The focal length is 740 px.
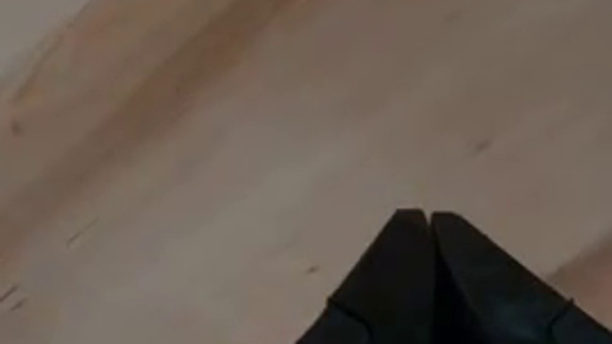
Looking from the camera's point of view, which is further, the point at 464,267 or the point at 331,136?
the point at 331,136

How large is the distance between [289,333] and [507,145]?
0.198 ft

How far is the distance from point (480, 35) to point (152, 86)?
0.062 metres

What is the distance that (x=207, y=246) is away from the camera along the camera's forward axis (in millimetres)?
153

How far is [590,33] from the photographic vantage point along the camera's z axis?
0.127 m

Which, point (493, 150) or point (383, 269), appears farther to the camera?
point (493, 150)

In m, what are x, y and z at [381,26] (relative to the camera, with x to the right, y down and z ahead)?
(0.014, -0.026, 0.131)

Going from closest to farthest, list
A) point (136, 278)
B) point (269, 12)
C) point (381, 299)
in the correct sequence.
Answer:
point (381, 299) < point (269, 12) < point (136, 278)

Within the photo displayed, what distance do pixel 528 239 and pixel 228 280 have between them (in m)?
0.061

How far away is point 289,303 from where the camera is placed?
6.13 inches

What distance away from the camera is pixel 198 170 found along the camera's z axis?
0.482 feet

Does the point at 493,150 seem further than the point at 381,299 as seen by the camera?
Yes

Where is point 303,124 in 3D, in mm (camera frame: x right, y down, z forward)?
(0, -9, 140)

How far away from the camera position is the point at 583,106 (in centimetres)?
13.2

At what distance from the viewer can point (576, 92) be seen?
131mm

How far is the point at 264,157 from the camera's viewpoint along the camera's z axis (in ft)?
0.473

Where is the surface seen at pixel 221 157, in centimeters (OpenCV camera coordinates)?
(-1.6, -0.3, 14.5)

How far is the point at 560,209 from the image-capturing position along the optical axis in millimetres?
140

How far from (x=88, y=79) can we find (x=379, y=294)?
3.42 inches

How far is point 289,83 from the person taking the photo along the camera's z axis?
13.8cm

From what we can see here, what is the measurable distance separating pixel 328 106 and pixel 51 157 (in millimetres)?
56

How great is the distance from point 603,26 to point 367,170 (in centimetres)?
5.1

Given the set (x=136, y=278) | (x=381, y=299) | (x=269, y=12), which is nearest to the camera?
(x=381, y=299)
